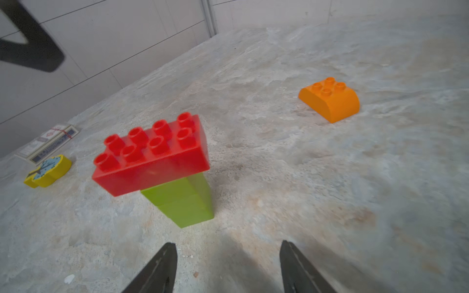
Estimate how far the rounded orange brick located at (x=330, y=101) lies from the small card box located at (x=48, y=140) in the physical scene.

Close to 48.4 centimetres.

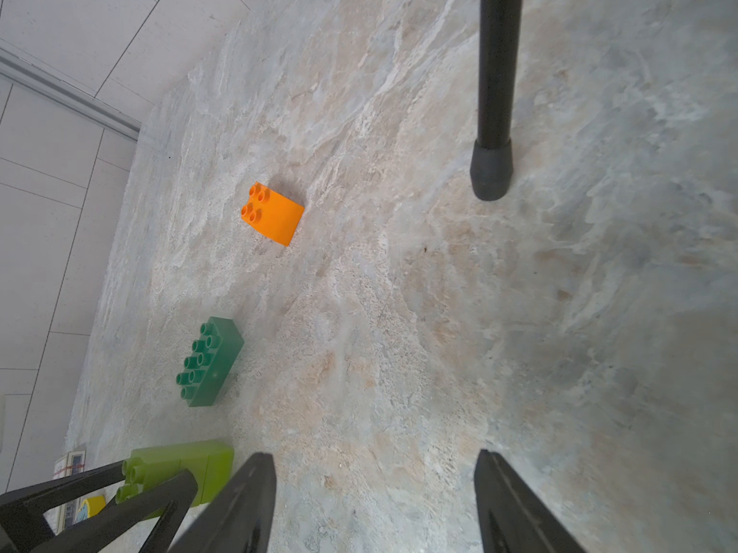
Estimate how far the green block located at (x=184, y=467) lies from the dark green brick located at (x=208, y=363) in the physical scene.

Close to 6.9 centimetres.

